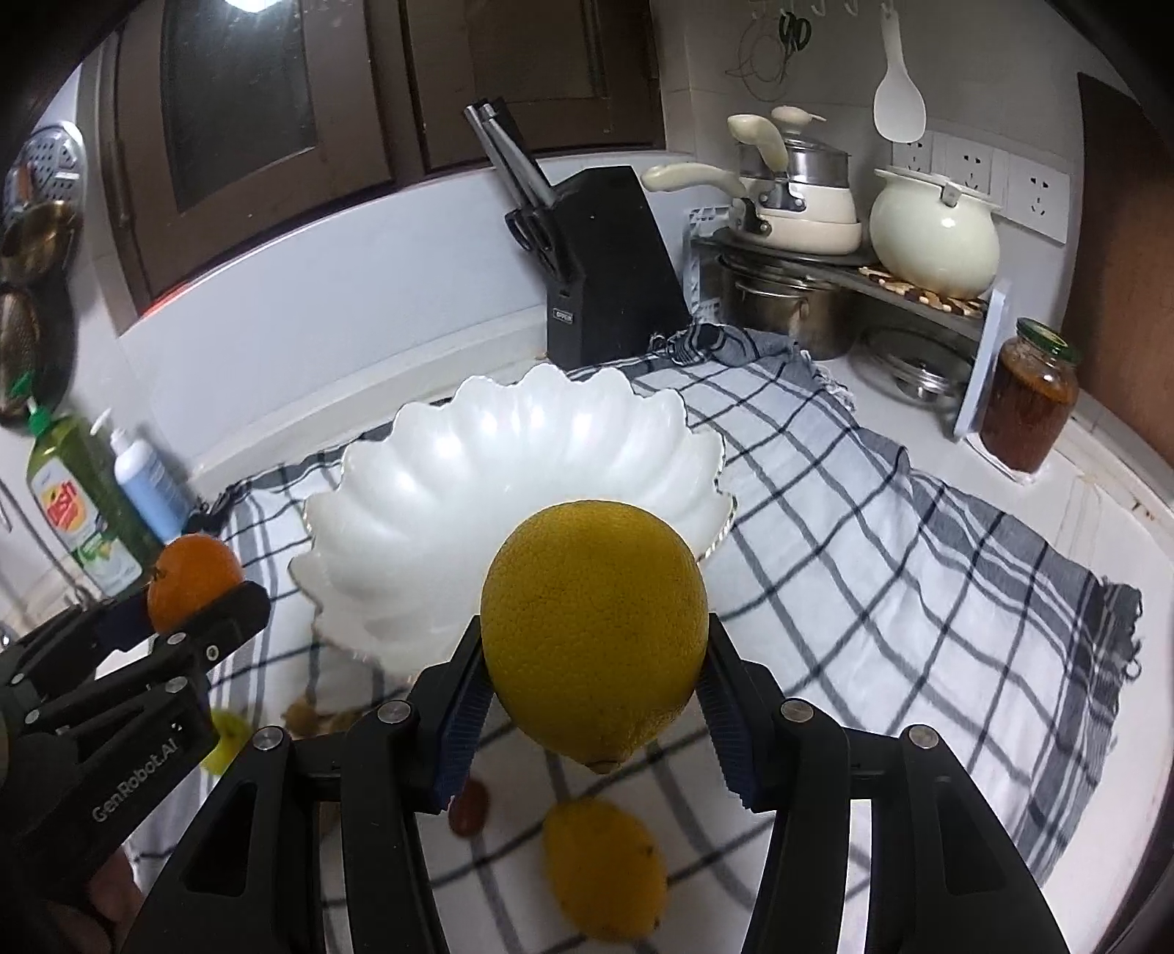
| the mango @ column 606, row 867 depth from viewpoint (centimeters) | 14.0 |
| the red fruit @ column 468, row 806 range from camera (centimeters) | 17.9 |
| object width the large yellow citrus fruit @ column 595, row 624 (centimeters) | 5.0 |
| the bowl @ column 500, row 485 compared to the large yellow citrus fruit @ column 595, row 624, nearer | large yellow citrus fruit |
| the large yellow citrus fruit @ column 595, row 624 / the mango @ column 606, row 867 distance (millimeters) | 138 |
